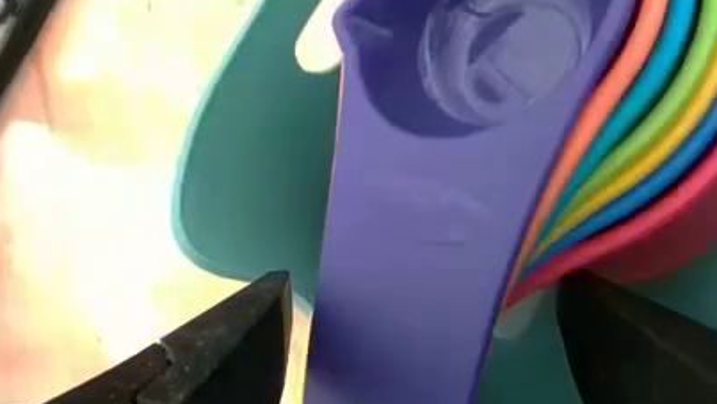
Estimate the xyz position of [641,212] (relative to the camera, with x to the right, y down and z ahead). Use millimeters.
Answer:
(44, 2, 88)

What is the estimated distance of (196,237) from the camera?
132 mm

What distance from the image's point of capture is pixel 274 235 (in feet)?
0.478

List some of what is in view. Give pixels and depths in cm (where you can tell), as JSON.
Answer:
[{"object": "measuring cups", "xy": [596, 84]}, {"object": "purple handle", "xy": [392, 317], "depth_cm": 9.3}, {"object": "teal basket", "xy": [242, 173], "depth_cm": 14.5}]

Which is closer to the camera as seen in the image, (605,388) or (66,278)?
(605,388)

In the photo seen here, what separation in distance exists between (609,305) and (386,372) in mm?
36

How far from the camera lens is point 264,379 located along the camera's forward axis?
0.087 metres

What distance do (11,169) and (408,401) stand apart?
18.11 inches

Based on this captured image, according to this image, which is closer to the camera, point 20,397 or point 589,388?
point 589,388

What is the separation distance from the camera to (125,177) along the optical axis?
33.2cm

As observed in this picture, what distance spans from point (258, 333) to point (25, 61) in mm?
510

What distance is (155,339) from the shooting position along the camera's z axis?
27.9 centimetres

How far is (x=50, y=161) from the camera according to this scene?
40.5 cm

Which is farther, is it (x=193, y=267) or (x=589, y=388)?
(x=193, y=267)

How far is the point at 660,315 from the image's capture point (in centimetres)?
8.2

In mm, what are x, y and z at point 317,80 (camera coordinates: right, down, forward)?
(-11, -32, 151)

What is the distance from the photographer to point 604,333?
8.7cm

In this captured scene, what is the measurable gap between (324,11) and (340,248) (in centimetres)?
7.3
